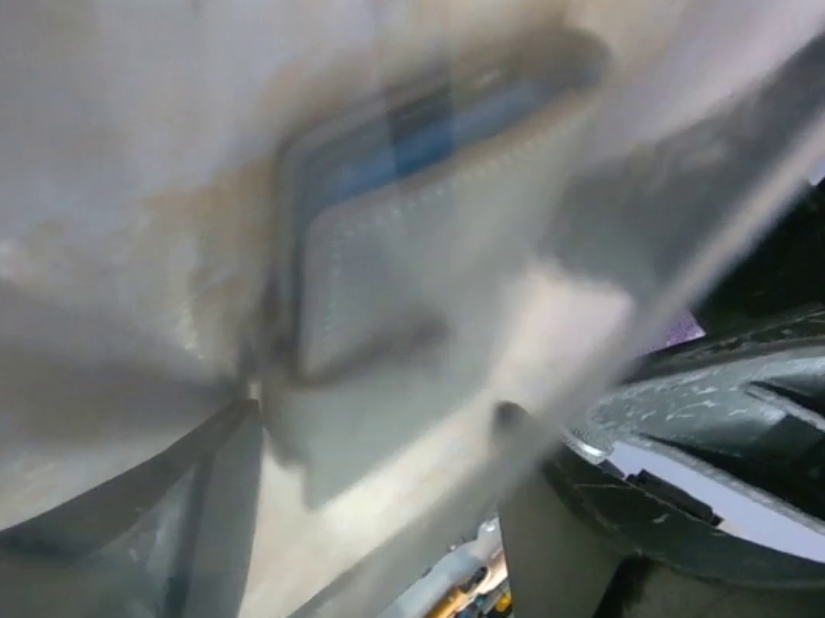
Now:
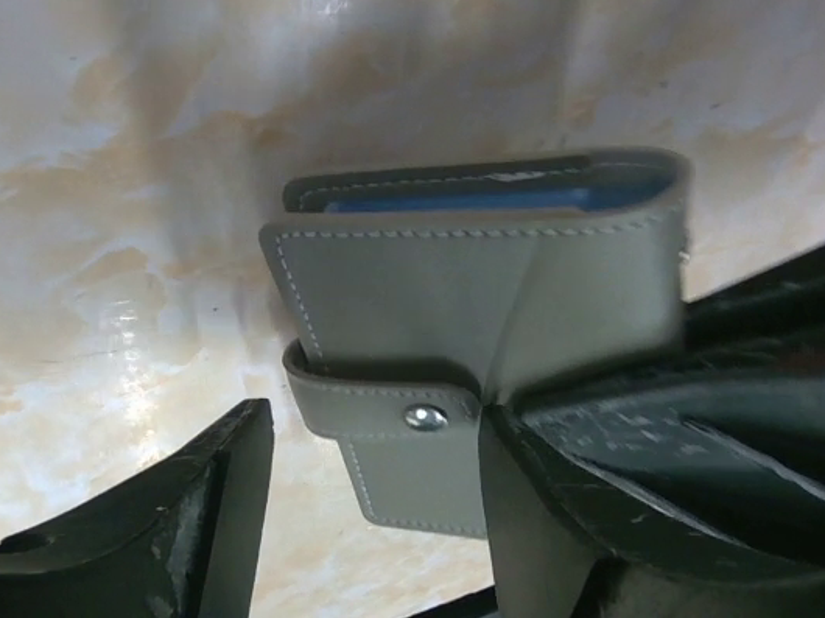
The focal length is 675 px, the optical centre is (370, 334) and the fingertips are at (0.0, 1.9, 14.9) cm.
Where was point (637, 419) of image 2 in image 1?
[706, 389]
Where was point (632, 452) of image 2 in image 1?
[684, 420]
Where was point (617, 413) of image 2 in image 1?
[692, 385]
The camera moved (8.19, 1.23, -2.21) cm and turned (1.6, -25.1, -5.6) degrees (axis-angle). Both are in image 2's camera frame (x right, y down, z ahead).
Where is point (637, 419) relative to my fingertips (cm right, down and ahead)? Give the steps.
Match in image 1: (706, 389)
Lens distortion: small
Corrected for the turn = (706, 389) rotated by (-1.6, 25.1, 5.6) degrees = (1210, 503)
Parallax in x = 1210 - 637 = 573 px
Pixels from centre = 1210 - 370 = 840 px
Depth = (focal length * move right - pixels from centre * move ahead) / parallax = (675 * 8.19 - 840 * (-2.21)) / 573 = (5528.25 - (-1856.4)) / 573 = 7384.65 / 573 = 12.9 cm
Right of the camera = (x - centre x) * depth / focal length = (637 - 370) * 12.9 / 675 = 5.1 cm
Down from the camera = (y - centre y) * depth / focal length = (419 - 334) * 12.9 / 675 = 1.6 cm
From the fingertips = (right, down, depth) - fingertips = (5.1, 1.6, 12.9) - (0.0, 1.9, 14.9) = (5.1, -0.3, -2.0) cm
Between the fingers? no
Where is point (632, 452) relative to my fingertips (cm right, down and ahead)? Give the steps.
Match in image 1: (684, 420)
Lens distortion: small
Corrected for the turn = (684, 420) rotated by (-1.6, 25.1, 5.6) degrees = (1161, 540)
Parallax in x = 1161 - 632 = 529 px
Pixels from centre = 1161 - 370 = 791 px
Depth = (focal length * move right - pixels from centre * move ahead) / parallax = (675 * 8.19 - 791 * (-2.21)) / 529 = (5528.25 - (-1748.11)) / 529 = 7276.36 / 529 = 13.8 cm
Right of the camera = (x - centre x) * depth / focal length = (632 - 370) * 13.8 / 675 = 5.4 cm
Down from the camera = (y - centre y) * depth / focal length = (452 - 334) * 13.8 / 675 = 2.4 cm
From the fingertips = (right, down, depth) - fingertips = (5.4, 2.4, 13.8) - (0.0, 1.9, 14.9) = (5.4, 0.5, -1.1) cm
Between the fingers? no
